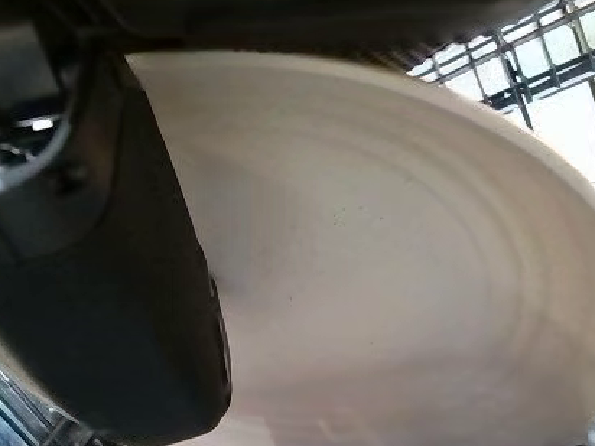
distance from the spot at (241, 313) to the spot at (364, 217) (meters):
0.055
extra depth of the spot at (241, 313) over the spot at (158, 155) (meters):
0.084
camera depth of the spot at (498, 337) (meters):
0.133
the spot at (364, 217) depth estimate (meters):
0.117
the spot at (355, 233) distance from viewpoint (meters):
0.121
the spot at (187, 156) camera range (meters):
0.101
distance from camera to the spot at (507, 119) (meters):
0.081
